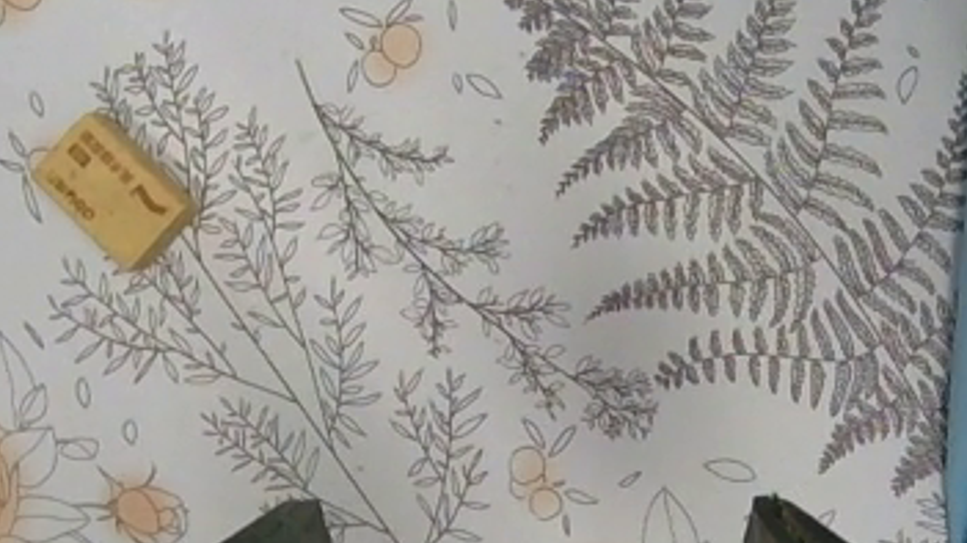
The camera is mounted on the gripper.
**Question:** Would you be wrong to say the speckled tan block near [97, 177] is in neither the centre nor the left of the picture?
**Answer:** Yes

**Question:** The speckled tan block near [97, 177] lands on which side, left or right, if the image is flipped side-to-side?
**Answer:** Right

